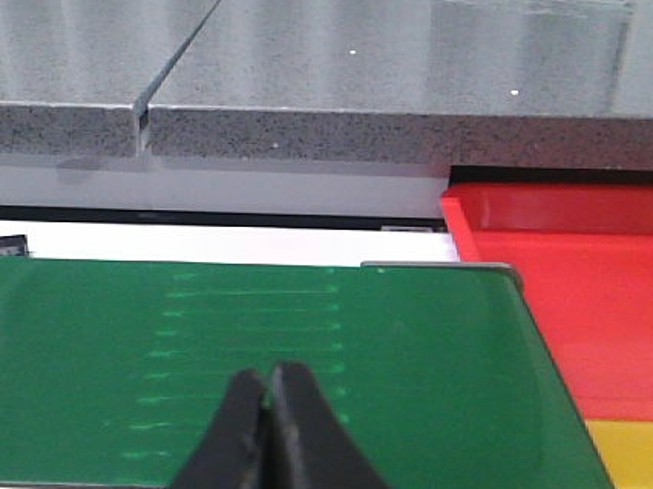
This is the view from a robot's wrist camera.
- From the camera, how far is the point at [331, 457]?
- 8.6 cm
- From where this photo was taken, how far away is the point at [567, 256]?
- 53.6 cm
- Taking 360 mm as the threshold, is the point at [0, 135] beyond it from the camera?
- yep
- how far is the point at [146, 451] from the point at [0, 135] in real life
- 33.6 cm
